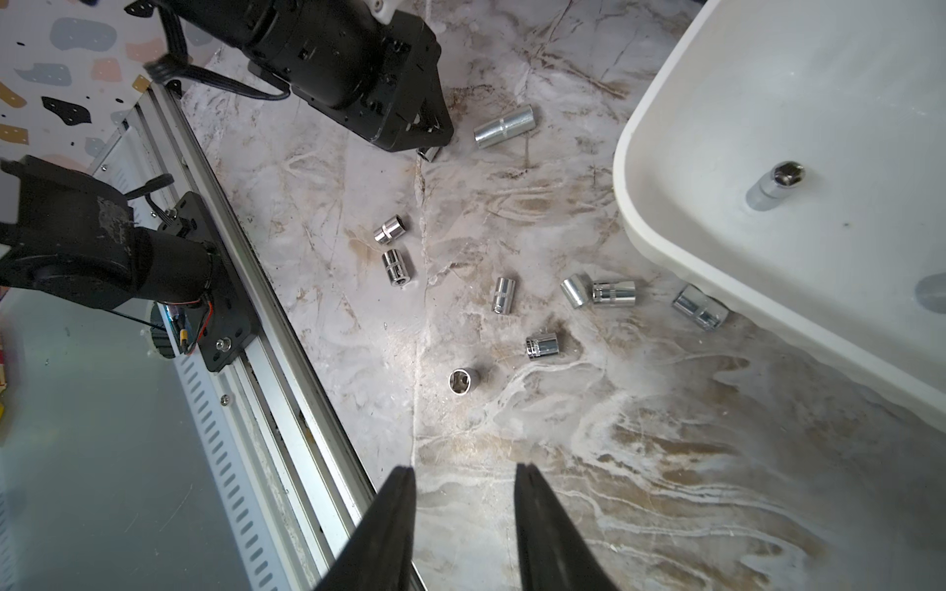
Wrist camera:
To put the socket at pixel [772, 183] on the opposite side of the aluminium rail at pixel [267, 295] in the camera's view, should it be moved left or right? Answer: left
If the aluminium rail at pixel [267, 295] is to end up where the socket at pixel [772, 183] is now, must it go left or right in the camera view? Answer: right
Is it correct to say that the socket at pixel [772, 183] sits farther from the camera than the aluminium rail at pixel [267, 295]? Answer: no
